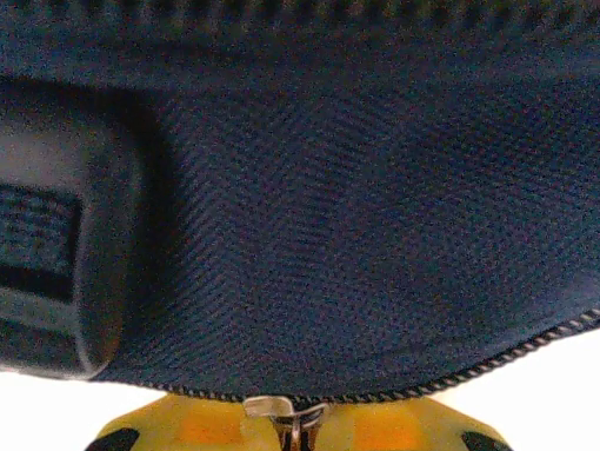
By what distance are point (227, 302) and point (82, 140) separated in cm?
2.3

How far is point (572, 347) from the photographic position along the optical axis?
10.0 cm

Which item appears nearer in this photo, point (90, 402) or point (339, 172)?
point (339, 172)

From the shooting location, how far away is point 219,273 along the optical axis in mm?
51

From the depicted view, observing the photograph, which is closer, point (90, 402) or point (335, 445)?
point (335, 445)

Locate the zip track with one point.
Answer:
(532, 340)

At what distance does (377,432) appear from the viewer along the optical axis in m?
0.072

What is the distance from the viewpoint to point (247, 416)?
0.069 m

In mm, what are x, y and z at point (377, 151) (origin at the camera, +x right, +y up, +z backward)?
(8, 8, -48)

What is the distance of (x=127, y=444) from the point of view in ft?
0.199

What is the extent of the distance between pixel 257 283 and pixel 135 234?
0.55 inches

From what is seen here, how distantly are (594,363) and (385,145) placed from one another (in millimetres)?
84

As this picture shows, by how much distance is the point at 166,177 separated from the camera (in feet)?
0.154

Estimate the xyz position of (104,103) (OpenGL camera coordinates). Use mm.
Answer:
(-19, 12, -43)

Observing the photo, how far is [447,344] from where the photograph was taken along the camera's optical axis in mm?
56

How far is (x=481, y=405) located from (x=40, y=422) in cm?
10.6

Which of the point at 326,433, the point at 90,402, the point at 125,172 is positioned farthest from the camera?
the point at 90,402

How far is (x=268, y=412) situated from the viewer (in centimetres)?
6.5
